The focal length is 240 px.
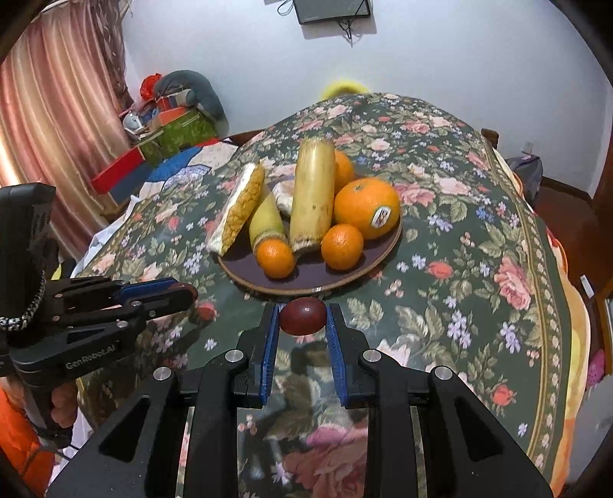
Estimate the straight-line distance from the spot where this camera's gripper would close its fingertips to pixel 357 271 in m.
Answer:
0.071

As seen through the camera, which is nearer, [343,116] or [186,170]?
[343,116]

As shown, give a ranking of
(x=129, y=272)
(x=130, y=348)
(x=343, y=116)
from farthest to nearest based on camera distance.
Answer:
(x=343, y=116)
(x=129, y=272)
(x=130, y=348)

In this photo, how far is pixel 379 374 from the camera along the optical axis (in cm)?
6.7

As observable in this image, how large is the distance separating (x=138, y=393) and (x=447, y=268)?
22.3 centimetres

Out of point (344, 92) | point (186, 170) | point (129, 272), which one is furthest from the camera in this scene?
point (344, 92)

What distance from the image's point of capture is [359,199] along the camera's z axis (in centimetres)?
18.9

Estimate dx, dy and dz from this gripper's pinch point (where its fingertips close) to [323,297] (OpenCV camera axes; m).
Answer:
(0.018, -0.002, 0.055)

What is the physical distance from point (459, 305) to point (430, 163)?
251mm

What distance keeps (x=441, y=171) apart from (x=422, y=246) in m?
0.176

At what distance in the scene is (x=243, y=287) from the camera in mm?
212

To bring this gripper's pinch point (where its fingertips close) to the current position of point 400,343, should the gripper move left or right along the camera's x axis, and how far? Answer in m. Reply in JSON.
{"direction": "right", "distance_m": 0.068}

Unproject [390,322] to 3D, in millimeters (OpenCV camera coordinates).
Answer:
(66, 49, 156)

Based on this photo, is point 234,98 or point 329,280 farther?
point 234,98

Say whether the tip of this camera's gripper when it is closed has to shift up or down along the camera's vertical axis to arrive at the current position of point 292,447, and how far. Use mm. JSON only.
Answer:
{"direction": "down", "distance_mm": 80}

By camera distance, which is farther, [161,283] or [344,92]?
[344,92]

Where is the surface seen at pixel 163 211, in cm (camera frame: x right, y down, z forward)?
(-21.6, -6.8, 32.9)

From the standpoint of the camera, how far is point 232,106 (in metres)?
1.397

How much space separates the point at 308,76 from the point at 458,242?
1.409 metres

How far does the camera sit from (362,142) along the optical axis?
39.3 cm

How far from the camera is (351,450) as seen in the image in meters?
0.101

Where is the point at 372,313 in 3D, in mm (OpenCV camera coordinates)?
(54, 43, 165)

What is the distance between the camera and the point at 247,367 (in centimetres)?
7.5

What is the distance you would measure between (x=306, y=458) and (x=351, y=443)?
2.8 cm

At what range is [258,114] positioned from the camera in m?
1.413

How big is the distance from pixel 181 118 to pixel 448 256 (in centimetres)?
167.3

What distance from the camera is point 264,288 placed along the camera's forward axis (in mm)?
186
